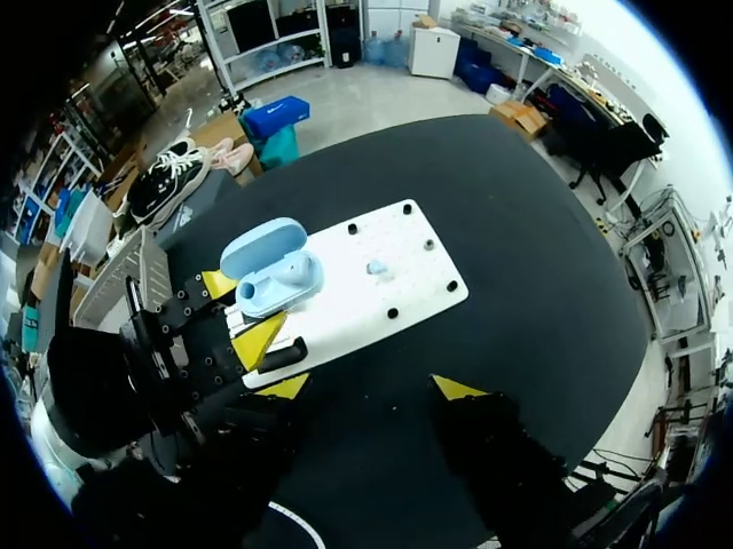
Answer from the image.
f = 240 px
- Determine whether the board seen at (401, 245) is positioned at a distance of less than 0.1 metres from the camera.
- No.
- Determine whether pixel (345, 215) is positioned at a distance of less than 0.2 metres from the camera.
- No.
- Determine whether the loose earbud seen at (377, 267) is positioned at a distance of less than 0.6 metres from the camera.
- Yes.
- Determine whether the case seen at (276, 287) is positioned at a distance of less than 0.06 metres from the camera.
- No.
- Determine whether pixel (556, 287) is positioned at a distance of less than 0.12 metres from the camera.
- No.
- Determine whether pixel (561, 400) is positioned at a distance of less than 0.2 metres from the camera.
- No.
- Estimate the distance from the camera to pixel (395, 408). Tell me briefly.
- Pixel (395, 408) sits 0.251 metres from the camera.
- Is pixel (306, 283) more in the foreground than pixel (458, 295)?
- Yes.
